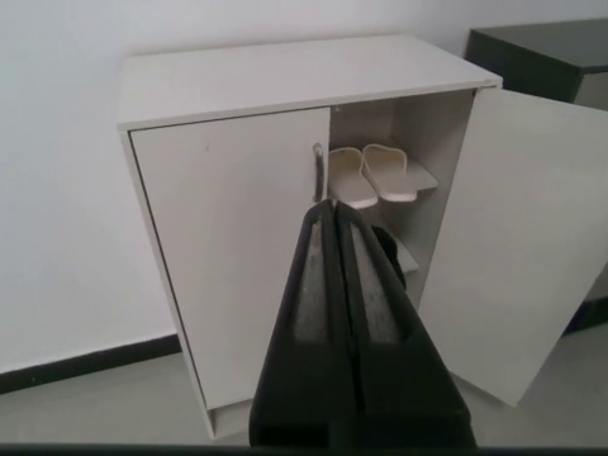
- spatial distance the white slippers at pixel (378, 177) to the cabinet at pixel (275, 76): 29.3 cm
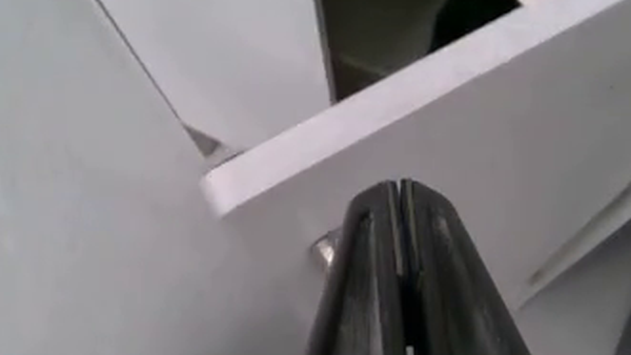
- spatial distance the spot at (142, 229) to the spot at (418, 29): 61.3 cm
